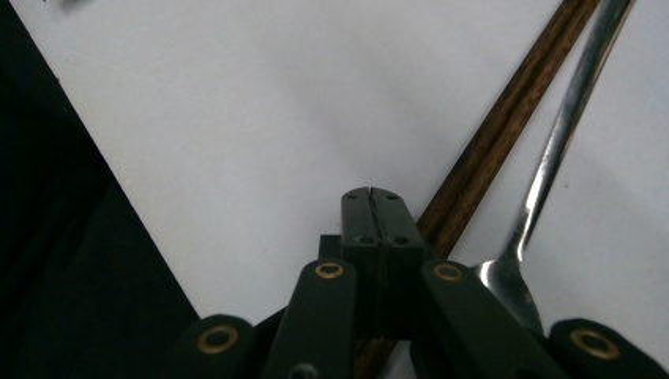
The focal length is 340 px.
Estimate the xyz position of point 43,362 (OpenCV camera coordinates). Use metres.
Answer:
(-0.163, 0.097, 0.192)

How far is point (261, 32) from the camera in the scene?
0.129 metres

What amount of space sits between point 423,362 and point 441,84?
9.2 cm

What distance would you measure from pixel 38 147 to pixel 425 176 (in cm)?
25.1

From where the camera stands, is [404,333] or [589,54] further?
[589,54]

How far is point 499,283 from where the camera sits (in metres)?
0.104

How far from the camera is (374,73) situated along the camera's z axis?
0.403 ft

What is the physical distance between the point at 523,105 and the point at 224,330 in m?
0.115

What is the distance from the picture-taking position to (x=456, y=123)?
0.117m

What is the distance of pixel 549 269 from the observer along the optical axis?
0.342 feet

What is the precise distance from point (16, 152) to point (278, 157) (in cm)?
21.1

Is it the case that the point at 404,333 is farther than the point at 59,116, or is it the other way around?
the point at 59,116

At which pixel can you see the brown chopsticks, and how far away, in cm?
(494, 135), 11.5 cm

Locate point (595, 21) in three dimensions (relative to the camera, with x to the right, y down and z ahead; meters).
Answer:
(0.097, -0.062, 0.126)

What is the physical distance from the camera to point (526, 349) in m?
0.049

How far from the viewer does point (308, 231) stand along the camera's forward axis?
4.30 inches

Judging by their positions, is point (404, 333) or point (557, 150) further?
point (557, 150)

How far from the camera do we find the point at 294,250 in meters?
0.108
